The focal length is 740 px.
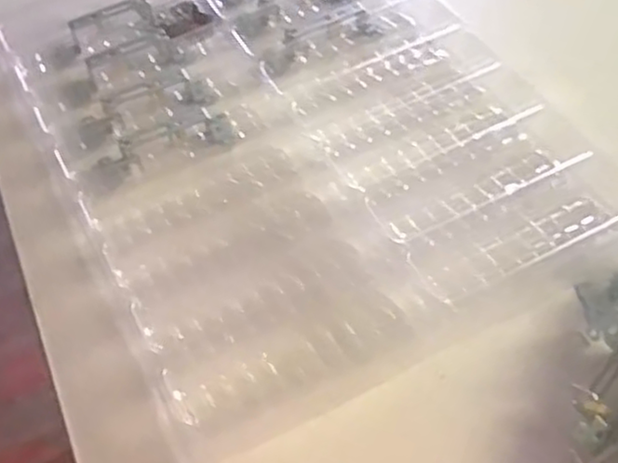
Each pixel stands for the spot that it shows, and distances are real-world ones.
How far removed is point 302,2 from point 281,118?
140mm

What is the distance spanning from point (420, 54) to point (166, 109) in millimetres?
209

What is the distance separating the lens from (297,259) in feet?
1.656

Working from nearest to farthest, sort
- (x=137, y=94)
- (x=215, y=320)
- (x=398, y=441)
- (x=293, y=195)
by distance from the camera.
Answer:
1. (x=398, y=441)
2. (x=215, y=320)
3. (x=293, y=195)
4. (x=137, y=94)

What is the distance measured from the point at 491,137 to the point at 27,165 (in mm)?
361

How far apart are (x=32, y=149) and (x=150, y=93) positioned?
0.106 meters

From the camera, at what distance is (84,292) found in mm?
496

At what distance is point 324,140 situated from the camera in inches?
22.06

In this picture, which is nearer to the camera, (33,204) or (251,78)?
(33,204)

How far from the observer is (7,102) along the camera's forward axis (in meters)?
0.627

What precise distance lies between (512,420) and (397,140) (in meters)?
0.233

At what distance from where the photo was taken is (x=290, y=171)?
0.556 metres

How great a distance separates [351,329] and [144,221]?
0.559 feet

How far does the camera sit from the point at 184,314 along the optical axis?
0.479 m

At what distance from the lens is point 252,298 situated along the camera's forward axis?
0.486m

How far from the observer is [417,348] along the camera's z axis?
461 millimetres

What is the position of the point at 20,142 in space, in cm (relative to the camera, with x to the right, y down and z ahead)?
(-23.6, -7.2, 60.3)

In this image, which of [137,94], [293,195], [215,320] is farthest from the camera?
[137,94]

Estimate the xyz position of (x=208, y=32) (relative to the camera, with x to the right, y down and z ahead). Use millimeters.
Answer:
(-89, -175, 660)

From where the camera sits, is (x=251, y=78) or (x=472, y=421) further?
(x=251, y=78)

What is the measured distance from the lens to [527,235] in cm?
50.9

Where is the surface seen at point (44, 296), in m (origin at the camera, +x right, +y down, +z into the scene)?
(-0.180, 0.044, 0.494)
